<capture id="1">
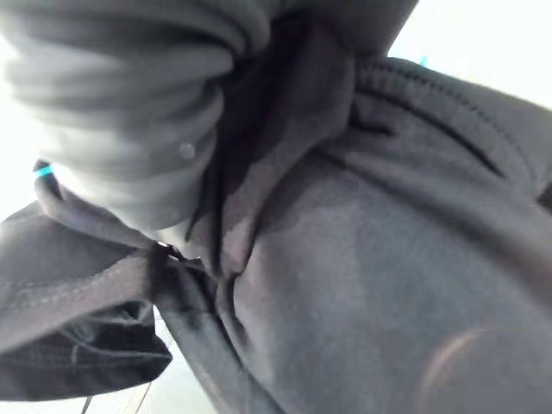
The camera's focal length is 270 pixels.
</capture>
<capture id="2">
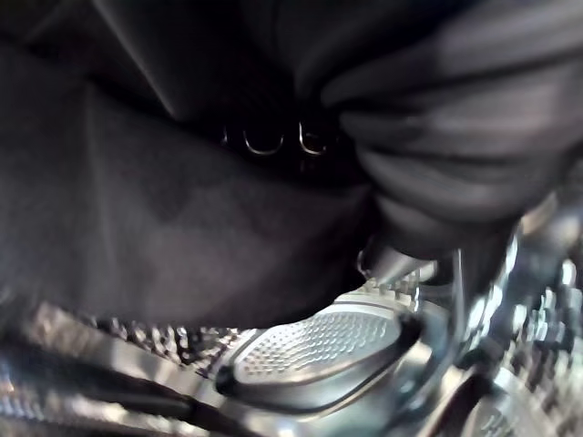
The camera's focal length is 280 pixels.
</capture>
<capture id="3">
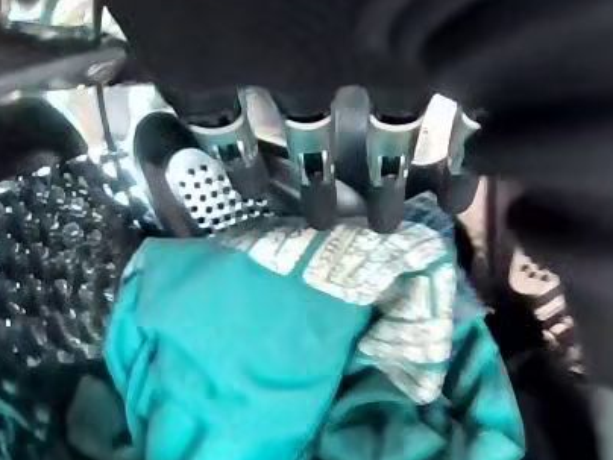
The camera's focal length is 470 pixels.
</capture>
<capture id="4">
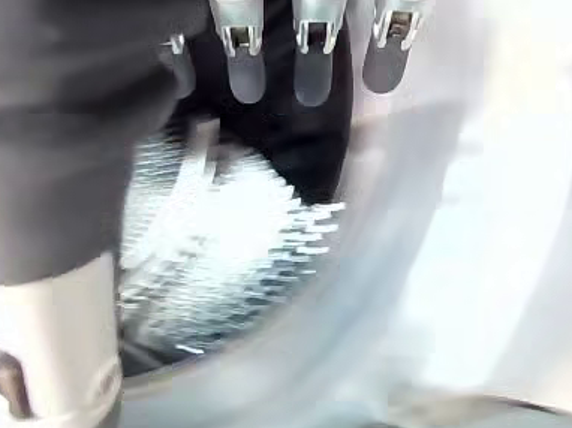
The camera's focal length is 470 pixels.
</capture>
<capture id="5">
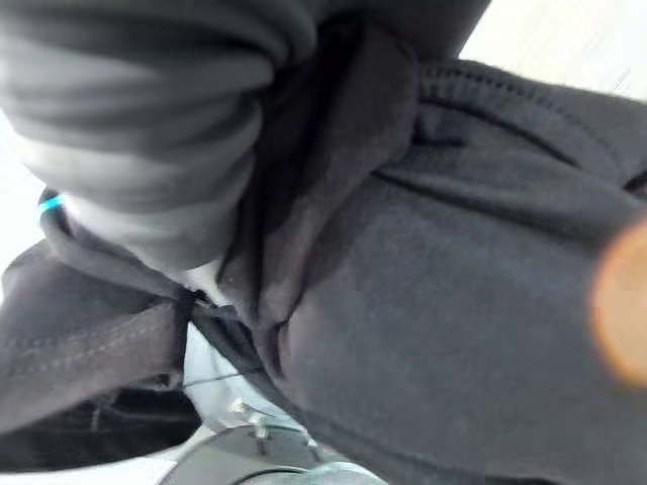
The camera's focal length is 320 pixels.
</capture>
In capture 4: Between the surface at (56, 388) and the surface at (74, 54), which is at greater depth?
the surface at (56, 388)
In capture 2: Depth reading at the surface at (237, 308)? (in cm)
8.3 centimetres
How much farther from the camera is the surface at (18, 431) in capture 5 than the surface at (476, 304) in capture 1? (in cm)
4.3 centimetres
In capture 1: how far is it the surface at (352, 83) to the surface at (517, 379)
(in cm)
9.3 centimetres
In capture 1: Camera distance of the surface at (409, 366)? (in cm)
7.6 centimetres
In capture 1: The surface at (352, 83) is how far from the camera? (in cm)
7.6 centimetres
